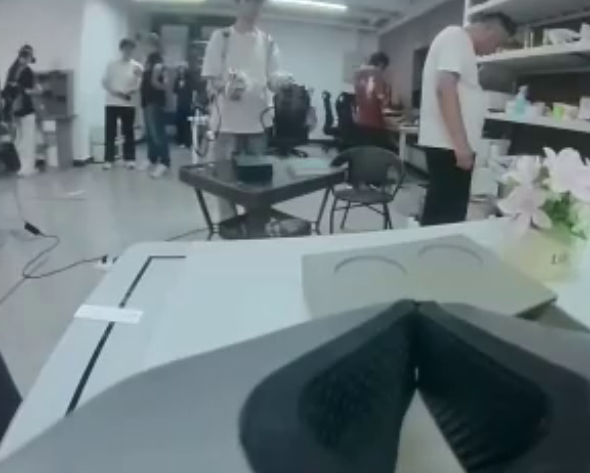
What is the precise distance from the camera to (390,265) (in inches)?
14.10

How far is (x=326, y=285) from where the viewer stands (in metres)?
0.328

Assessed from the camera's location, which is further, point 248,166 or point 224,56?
point 224,56

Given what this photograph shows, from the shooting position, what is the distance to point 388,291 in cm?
31.0

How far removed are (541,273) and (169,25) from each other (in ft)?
21.448

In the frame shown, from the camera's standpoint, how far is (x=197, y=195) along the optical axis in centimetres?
162.9

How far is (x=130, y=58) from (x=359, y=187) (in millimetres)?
3589

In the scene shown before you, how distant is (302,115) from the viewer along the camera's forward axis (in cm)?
418.2

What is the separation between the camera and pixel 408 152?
3.988m

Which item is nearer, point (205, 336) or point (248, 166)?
point (205, 336)

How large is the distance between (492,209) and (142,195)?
3249 millimetres

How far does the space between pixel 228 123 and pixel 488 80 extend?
2.221 meters

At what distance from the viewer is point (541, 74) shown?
164.2 cm

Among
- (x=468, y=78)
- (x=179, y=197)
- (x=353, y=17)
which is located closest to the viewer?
(x=468, y=78)

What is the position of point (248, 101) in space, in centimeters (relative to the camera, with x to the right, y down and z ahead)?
(-30.1, -76.4, 174.8)

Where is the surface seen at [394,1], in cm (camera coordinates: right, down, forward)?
(140.0, -384.2, 393.7)

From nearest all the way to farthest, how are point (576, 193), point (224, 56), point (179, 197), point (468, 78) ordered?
point (576, 193)
point (468, 78)
point (224, 56)
point (179, 197)

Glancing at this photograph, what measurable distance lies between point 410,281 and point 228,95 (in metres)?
1.485

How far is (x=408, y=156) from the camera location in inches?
158.33

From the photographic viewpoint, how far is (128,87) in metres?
3.763

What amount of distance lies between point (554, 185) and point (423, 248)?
7.40 inches

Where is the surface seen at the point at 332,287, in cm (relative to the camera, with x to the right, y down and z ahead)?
(3.7, 5.2, 32.3)

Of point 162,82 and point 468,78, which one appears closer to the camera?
point 468,78
